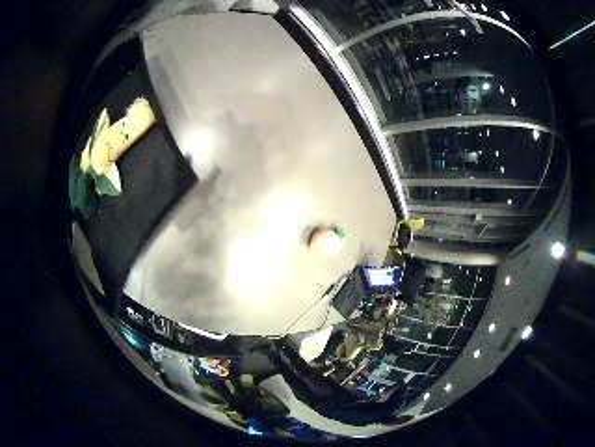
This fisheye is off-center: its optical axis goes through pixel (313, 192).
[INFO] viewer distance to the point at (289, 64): 37.8cm
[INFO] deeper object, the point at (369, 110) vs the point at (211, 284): The point at (369, 110)
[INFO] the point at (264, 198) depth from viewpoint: 35.2cm
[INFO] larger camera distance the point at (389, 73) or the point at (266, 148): The point at (389, 73)
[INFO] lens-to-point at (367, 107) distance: 152.6cm
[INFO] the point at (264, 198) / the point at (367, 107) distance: 172.7cm
